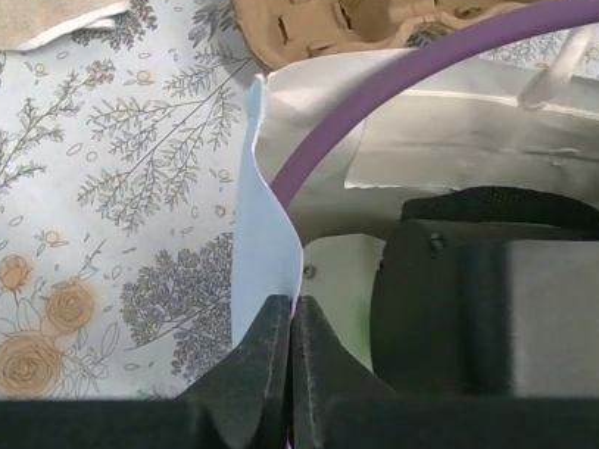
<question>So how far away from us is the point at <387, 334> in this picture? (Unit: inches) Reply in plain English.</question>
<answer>The picture puts the point at <387, 334> at a depth of 6.6 in.</answer>
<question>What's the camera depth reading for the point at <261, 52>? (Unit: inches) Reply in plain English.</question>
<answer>In this image, the depth of the point at <261, 52> is roughly 14.4 in.</answer>
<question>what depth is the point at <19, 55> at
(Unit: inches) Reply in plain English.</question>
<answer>The camera is separated from the point at <19, 55> by 15.8 in.</answer>
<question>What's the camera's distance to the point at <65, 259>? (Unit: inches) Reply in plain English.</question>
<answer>The point at <65, 259> appears at a camera distance of 15.0 in.</answer>
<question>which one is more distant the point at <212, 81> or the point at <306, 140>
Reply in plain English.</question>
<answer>Looking at the point at <212, 81> and the point at <306, 140>, the one further back is the point at <212, 81>.</answer>
